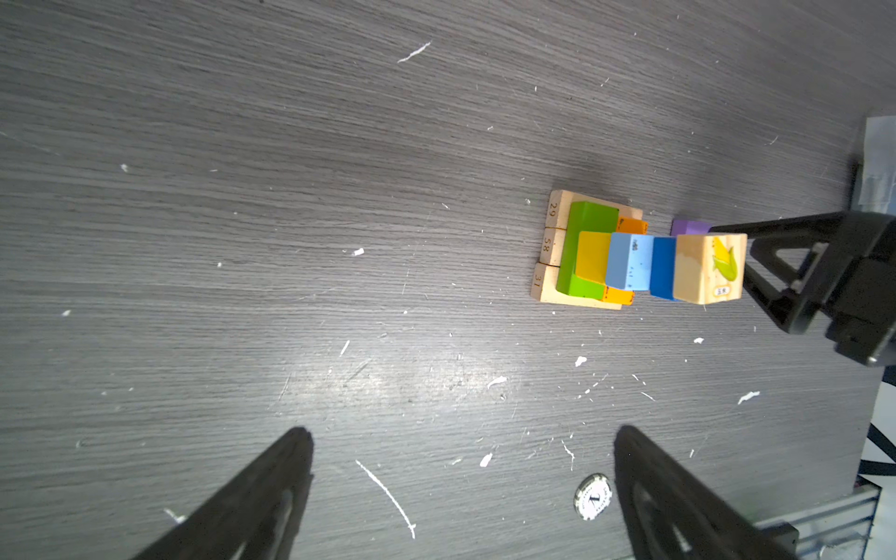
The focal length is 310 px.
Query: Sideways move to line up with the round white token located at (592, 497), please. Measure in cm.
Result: Should be 12 centimetres right.
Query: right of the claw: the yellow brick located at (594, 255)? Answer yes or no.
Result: yes
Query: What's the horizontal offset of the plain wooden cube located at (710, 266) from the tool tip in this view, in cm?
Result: 12 centimetres right to line up with the plain wooden cube located at (710, 266).
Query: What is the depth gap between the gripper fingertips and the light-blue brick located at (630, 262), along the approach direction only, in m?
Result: Roughly 0.09 metres ahead of the tips.
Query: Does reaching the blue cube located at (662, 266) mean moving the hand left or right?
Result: That's right.
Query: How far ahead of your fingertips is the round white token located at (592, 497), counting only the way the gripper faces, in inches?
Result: The round white token located at (592, 497) is 4 inches ahead.
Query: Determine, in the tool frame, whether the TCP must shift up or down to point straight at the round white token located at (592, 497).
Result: For pointing at the round white token located at (592, 497), the required vertical shift in the tool frame is down.
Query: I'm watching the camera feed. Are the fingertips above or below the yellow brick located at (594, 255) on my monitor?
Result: In the picture, the fingertips are below the yellow brick located at (594, 255).
